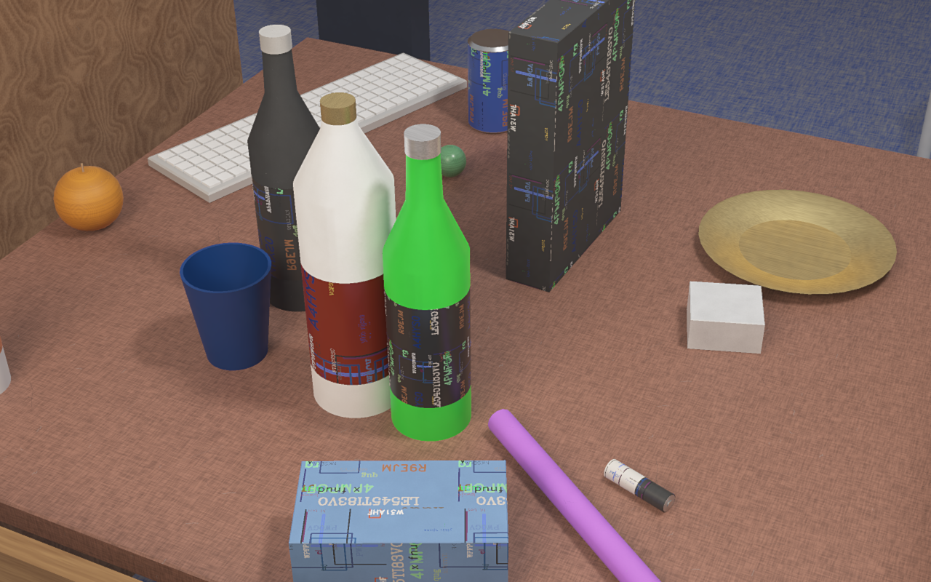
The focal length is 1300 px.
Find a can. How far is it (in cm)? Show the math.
Location: (488, 81)
Opposite edges: (486, 133), (488, 29)
Size in the image = sqrt((488 - 486)^2 + (133 - 29)^2) = 104 px
Real size ≈ 13.2 cm
Depth = focal length * real size / size in the image = 1300 * 13.2 / 104 = 165.0 cm
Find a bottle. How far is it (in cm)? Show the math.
Location: (428, 302)
Opposite edges: (384, 283), (469, 282)
Size in the image = sqrt((469 - 384)^2 + (283 - 282)^2) = 85 px
Real size ≈ 7.4 cm
Depth = focal length * real size / size in the image = 1300 * 7.4 / 85 = 113.2 cm
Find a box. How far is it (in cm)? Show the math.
Location: (401, 521)
Opposite edges: (292, 521), (507, 521)
Size in the image = 507 - 292 = 215 px
Real size ≈ 17.0 cm
Depth = focal length * real size / size in the image = 1300 * 17.0 / 215 = 102.8 cm
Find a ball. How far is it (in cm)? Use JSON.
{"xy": [452, 161], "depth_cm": 157.4}
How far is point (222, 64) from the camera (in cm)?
200.5
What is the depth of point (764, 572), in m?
1.064
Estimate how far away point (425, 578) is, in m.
1.031
